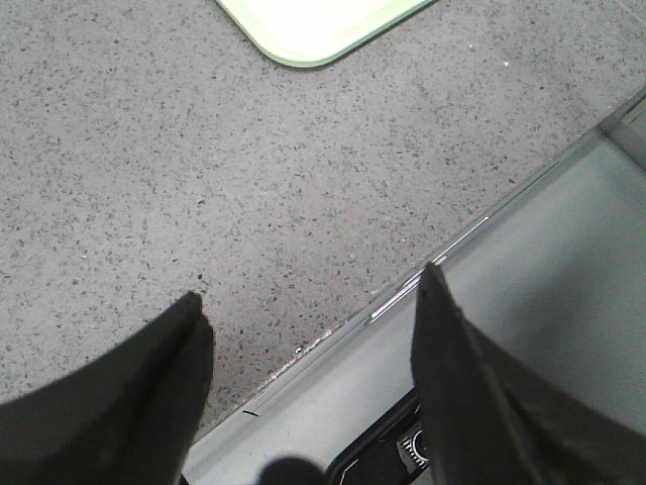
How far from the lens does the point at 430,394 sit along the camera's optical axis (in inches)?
4.22

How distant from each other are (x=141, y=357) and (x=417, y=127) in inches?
9.63

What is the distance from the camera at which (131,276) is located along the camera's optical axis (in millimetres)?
252

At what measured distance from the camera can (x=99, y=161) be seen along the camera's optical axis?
0.902ft

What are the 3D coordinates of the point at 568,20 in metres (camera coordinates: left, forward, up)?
(-0.167, 0.341, 0.136)

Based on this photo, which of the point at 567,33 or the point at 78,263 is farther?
the point at 567,33

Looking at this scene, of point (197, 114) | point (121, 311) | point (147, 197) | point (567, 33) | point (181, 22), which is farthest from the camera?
point (567, 33)

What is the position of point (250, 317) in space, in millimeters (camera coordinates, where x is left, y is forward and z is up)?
(37, 249, -49)

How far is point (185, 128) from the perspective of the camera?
287mm

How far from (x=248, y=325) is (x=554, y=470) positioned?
7.62 inches

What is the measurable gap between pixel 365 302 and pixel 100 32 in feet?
0.755

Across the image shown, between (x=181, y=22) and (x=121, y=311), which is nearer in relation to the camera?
(x=121, y=311)

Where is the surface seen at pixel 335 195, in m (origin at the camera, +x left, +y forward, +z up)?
(-0.007, 0.278, 0.014)

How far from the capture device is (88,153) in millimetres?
276

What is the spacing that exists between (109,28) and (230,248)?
16.4 centimetres

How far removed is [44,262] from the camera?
25.1 centimetres

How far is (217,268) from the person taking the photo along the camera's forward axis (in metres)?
0.257

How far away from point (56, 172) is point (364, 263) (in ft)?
0.571

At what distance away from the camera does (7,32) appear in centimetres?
30.2

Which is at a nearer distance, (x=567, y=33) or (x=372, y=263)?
(x=372, y=263)

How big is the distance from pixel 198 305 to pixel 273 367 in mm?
143

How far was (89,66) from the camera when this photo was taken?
0.298m

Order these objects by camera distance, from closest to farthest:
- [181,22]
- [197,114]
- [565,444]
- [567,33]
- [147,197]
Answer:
[565,444], [147,197], [197,114], [181,22], [567,33]
